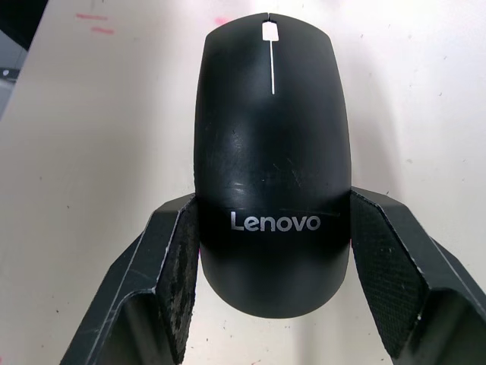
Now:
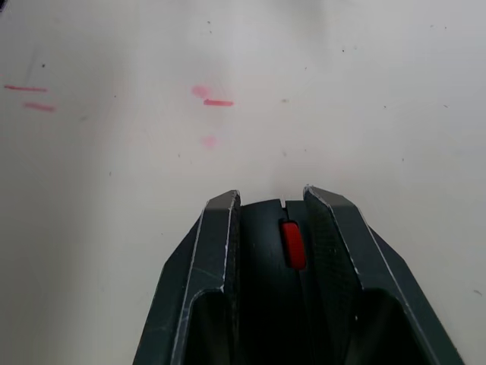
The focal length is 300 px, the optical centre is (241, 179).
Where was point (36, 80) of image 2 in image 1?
[98, 11]
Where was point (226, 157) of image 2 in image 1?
hidden
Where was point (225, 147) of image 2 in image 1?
hidden
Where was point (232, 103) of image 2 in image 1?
hidden
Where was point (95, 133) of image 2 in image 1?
[144, 49]
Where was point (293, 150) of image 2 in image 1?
hidden
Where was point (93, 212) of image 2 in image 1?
[146, 101]
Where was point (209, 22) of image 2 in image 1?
out of view
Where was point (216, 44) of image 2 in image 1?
out of view
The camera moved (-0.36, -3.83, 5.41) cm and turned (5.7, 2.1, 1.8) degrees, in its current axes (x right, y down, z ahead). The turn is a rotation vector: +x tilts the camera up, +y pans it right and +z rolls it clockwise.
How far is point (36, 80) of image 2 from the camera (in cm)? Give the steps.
Same point in image 1: (98, 11)
Lens distortion: small
Corrected for the turn = (98, 11) rotated by (-5.7, -2.1, -1.8) degrees = (87, 50)
Shift in x = 87 − 36 = 51 px
Pixels from centre = 87 − 241 = -154 px
Depth = (focal length × move right − pixels from centre × move ahead) ÷ shift = (300 × (-0.36) − (-154) × 5.41) ÷ 51 = (-108 − (-833.14)) ÷ 51 = 725.14 ÷ 51 = 14.2 cm
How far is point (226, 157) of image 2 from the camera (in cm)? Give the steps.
Same point in image 1: hidden, so can't triangulate
Estimated depth ≈ 12.6 cm
